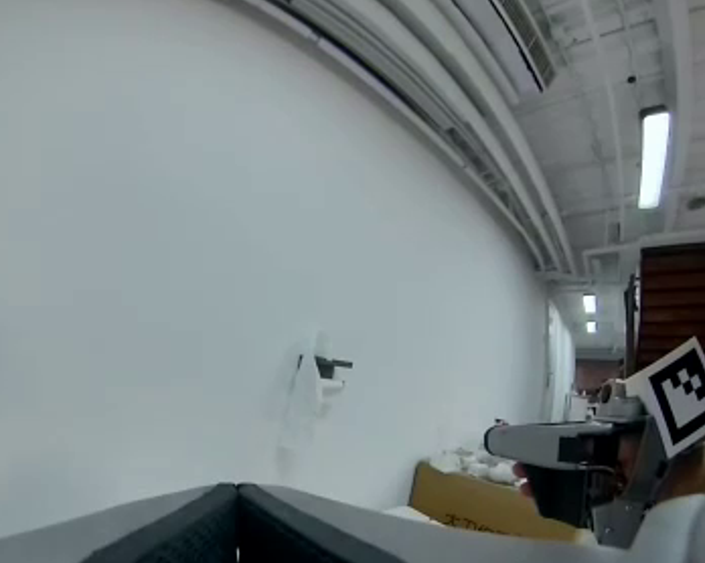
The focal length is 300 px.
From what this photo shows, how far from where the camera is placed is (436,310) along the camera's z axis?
1790 mm

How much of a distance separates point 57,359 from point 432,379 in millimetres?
1697

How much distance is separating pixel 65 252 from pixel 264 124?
813mm

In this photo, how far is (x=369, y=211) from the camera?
4.696ft

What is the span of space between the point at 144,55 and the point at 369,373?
143.8 centimetres

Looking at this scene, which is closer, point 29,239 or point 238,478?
point 29,239

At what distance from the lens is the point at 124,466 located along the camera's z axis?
525mm

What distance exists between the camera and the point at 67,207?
0.531 metres

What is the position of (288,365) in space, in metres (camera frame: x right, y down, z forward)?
(-0.200, 0.275, 0.970)

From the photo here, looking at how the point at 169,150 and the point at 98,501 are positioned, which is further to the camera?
the point at 169,150

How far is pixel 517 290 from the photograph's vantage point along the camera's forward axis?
332.1 cm

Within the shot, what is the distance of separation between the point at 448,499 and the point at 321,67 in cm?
216.7

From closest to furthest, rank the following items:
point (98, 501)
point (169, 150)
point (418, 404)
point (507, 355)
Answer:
point (98, 501) < point (169, 150) < point (418, 404) < point (507, 355)

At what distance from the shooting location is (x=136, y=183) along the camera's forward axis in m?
0.678

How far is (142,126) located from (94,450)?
917 millimetres

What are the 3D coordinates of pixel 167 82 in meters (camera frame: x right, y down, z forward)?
(-0.522, -0.672, 0.791)

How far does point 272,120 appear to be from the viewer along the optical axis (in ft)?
3.575

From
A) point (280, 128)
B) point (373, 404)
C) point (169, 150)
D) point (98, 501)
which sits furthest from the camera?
point (373, 404)

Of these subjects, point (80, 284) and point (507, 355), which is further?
point (507, 355)

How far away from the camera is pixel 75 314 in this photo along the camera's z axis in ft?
1.680

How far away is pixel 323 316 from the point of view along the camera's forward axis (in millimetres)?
1118

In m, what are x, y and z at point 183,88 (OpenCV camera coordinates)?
(-0.485, -0.659, 0.832)

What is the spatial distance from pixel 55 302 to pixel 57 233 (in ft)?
0.572
